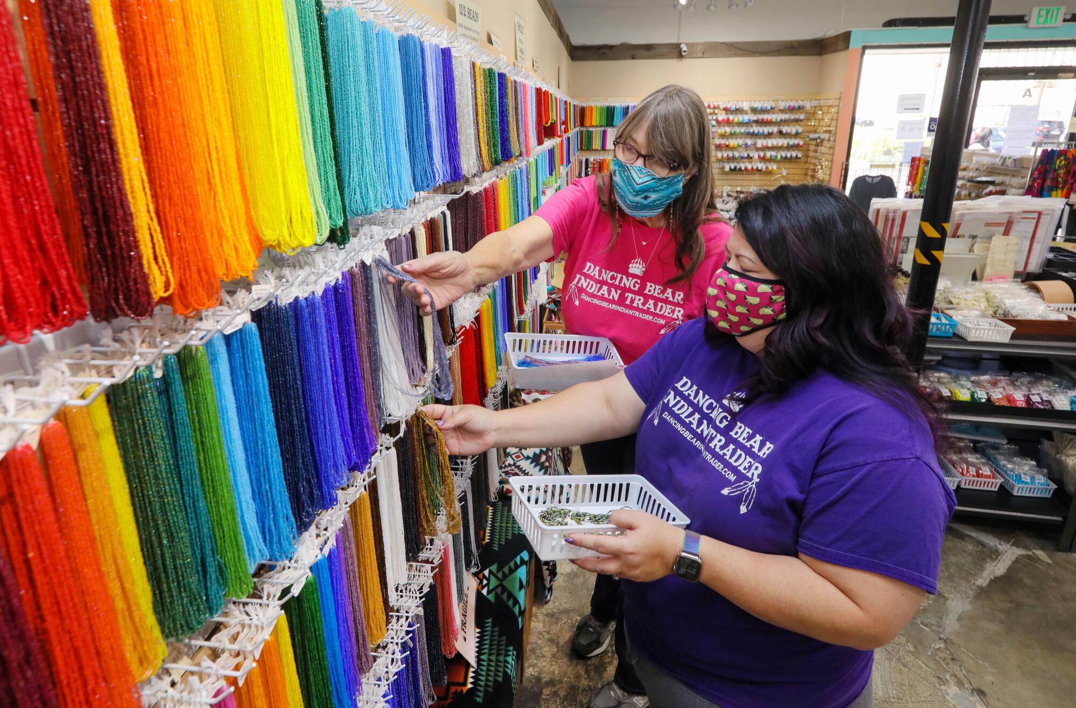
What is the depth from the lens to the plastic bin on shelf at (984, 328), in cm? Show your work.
Edges: (955, 328), (1014, 330)
Actual size across the view ≈ 29.5 cm
Apparent size = √((1014 − 955)² + (330 − 328)²) = 59 px
Focal length ≈ 620 px
Distance from the camera = focal length × actual size ÷ apparent size = 620 × 29.5 ÷ 59 = 310.0 cm
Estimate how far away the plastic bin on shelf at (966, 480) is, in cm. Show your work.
Edges: (942, 468), (1001, 484)
Actual size across the view ≈ 33.8 cm
Apparent size = √((1001 − 942)² + (484 − 468)²) = 61 px
Distance from the camera = focal length × actual size ÷ apparent size = 620 × 33.8 ÷ 61 = 343.5 cm
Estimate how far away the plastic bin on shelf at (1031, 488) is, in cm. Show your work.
Edges: (1002, 483), (1056, 486)
Actual size across the view ≈ 29.4 cm
Apparent size = √((1056 − 1002)² + (486 − 483)²) = 54 px
Distance from the camera = focal length × actual size ÷ apparent size = 620 × 29.4 ÷ 54 = 337.6 cm
